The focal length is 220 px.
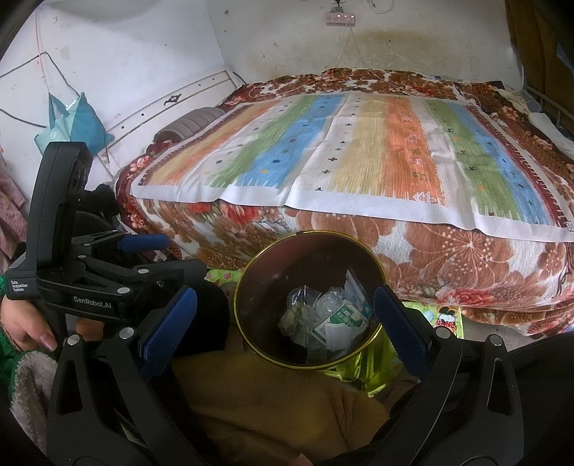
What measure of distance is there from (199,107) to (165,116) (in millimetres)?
271

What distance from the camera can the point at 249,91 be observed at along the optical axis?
132.9 centimetres

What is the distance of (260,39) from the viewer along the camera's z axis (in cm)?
114.9

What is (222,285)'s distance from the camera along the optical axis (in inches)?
24.49

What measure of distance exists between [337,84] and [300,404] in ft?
4.580

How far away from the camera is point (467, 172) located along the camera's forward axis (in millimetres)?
346

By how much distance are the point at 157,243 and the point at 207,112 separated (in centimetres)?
115.2

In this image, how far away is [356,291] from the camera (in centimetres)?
39.6

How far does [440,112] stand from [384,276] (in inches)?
29.94

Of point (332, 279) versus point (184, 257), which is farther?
point (184, 257)

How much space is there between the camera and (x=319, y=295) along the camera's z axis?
18.93 inches

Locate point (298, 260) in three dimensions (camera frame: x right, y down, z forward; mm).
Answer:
(28, 68, 448)

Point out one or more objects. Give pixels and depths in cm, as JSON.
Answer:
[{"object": "bed", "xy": [449, 257], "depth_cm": 28.8}]

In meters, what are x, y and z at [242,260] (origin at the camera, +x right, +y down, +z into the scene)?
(-0.139, 0.109, 0.716)

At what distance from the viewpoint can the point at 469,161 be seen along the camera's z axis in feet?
1.218

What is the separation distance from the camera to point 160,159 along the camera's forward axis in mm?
771

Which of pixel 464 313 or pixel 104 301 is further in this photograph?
pixel 464 313

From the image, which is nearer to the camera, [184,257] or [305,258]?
[305,258]
